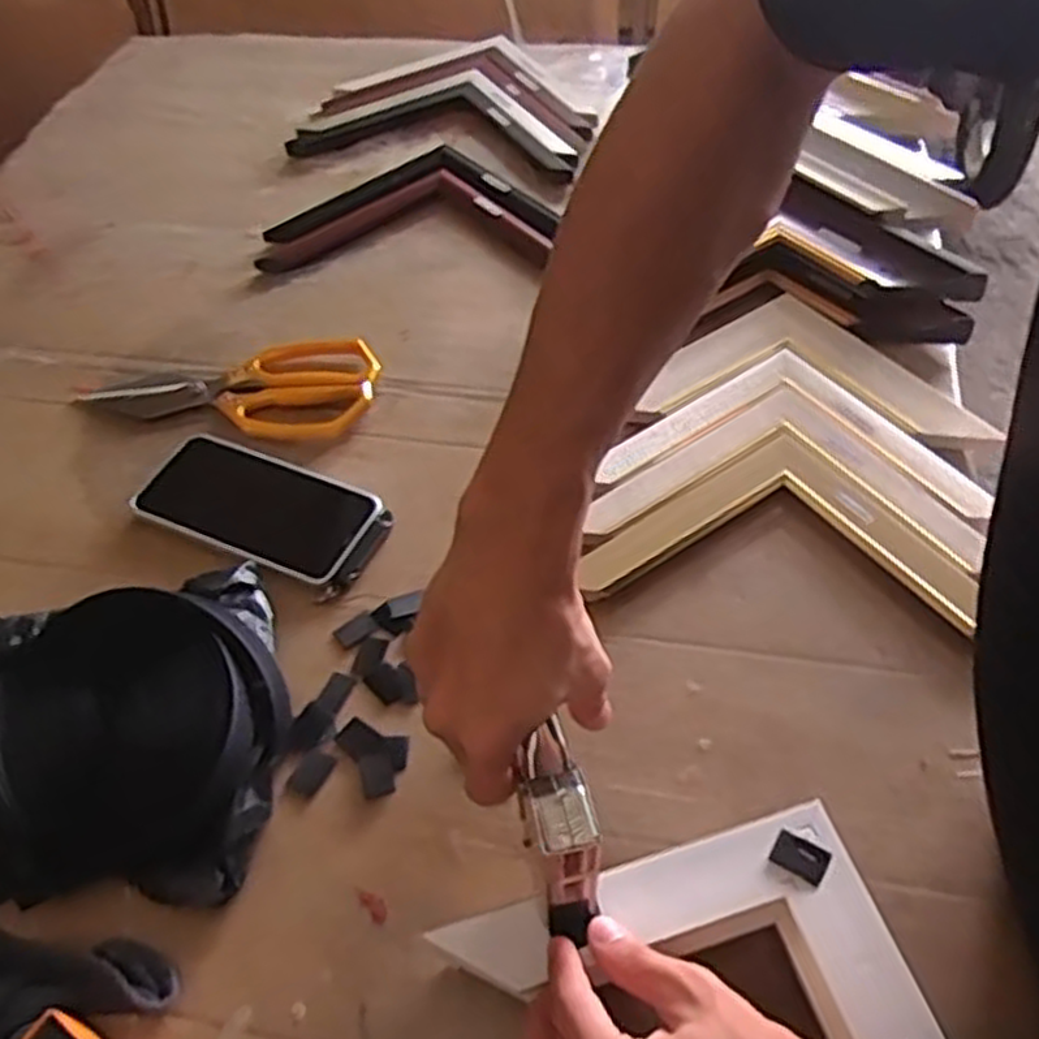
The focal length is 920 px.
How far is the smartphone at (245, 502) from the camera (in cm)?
61.2
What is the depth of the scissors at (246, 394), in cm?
69.5
